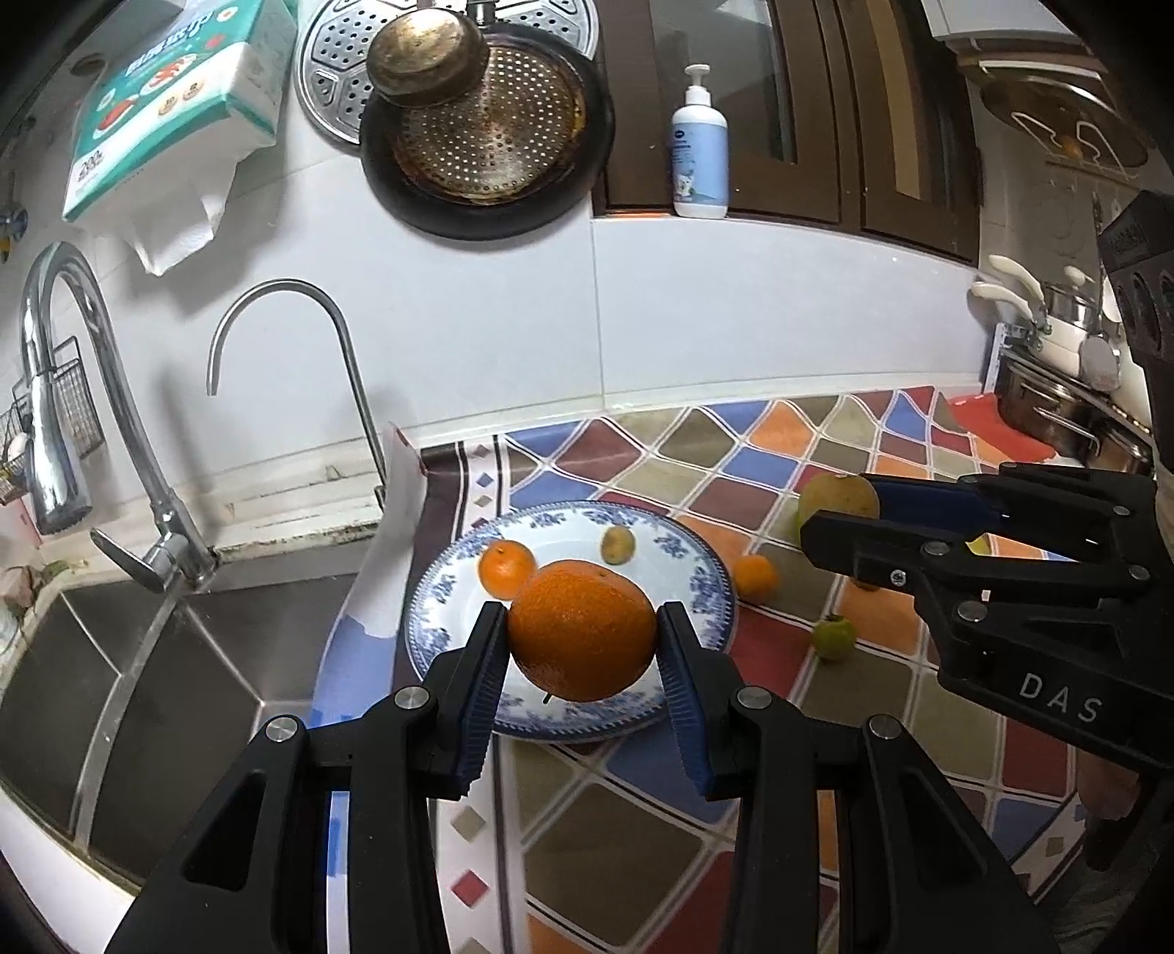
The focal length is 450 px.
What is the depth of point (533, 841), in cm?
17.1
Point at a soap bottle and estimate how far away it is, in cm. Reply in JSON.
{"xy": [698, 140], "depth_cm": 34.5}
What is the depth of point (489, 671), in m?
0.095
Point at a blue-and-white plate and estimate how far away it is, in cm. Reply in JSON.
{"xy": [674, 564], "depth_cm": 32.2}
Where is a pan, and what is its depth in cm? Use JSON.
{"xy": [486, 164], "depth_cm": 29.4}
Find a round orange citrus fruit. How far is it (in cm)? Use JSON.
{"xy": [580, 624], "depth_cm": 10.3}
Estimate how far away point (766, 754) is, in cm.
6.2
